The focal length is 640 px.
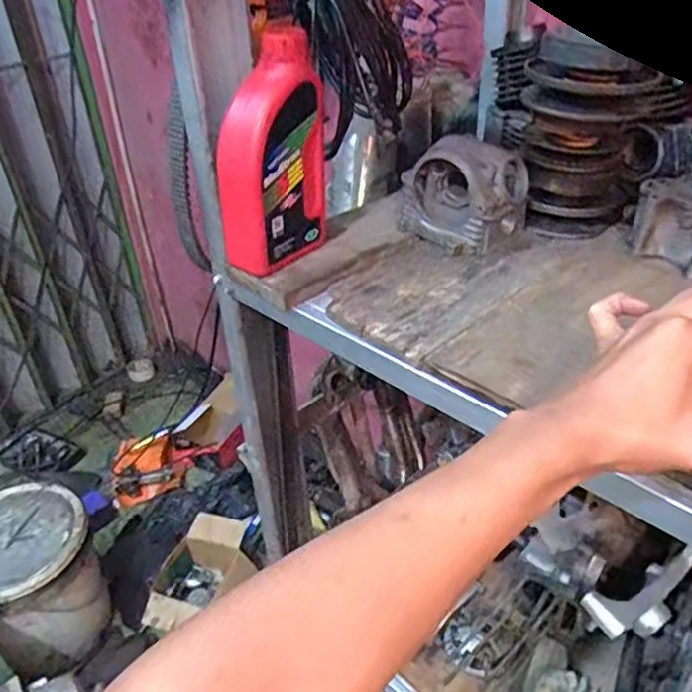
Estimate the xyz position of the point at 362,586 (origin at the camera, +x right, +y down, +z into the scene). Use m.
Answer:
(0.008, 0.113, 0.303)

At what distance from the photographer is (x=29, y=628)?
1322 millimetres

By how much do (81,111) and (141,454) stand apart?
946 millimetres

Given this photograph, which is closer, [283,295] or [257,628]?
[257,628]

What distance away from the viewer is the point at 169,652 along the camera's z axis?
0.282 metres

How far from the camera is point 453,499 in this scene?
0.332 meters

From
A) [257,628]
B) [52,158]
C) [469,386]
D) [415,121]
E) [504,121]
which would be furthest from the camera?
[52,158]

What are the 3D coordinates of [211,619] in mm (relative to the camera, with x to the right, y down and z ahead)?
(-61, 124, 292)

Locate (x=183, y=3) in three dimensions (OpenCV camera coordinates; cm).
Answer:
(-14.2, -30.0, 56.3)

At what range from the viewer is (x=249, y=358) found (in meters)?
0.796

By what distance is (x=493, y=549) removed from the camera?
0.331m

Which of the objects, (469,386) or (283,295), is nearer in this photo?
(469,386)

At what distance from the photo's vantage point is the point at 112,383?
2295mm

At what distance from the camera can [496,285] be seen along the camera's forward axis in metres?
0.668

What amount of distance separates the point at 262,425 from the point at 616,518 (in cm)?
49.7

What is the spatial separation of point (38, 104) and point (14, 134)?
97 mm

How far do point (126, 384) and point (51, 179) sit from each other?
81.1cm

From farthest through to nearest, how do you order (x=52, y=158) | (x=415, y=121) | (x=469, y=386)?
(x=52, y=158)
(x=415, y=121)
(x=469, y=386)

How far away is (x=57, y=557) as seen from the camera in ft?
4.266

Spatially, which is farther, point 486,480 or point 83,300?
point 83,300

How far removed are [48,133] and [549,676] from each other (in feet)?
5.532

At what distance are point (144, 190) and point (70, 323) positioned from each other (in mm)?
484

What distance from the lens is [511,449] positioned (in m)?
0.351
